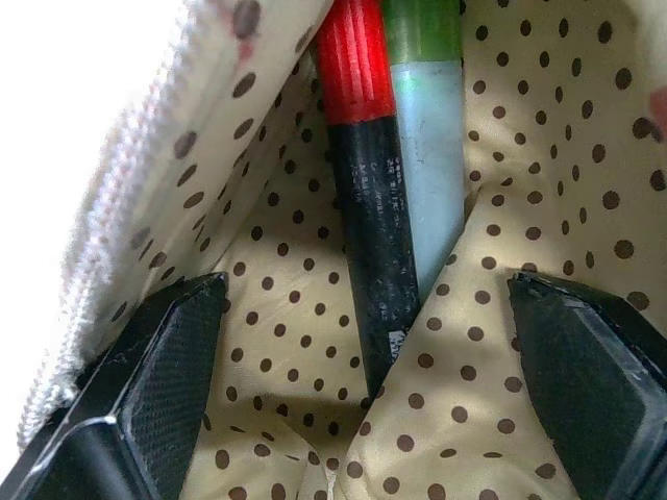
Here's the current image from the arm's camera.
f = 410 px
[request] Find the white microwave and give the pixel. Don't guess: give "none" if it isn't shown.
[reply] none
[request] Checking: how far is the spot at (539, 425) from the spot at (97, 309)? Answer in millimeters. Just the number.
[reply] 90
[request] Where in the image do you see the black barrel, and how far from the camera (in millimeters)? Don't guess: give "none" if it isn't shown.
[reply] (367, 208), 96 mm
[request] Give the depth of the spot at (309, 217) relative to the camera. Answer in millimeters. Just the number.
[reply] 116
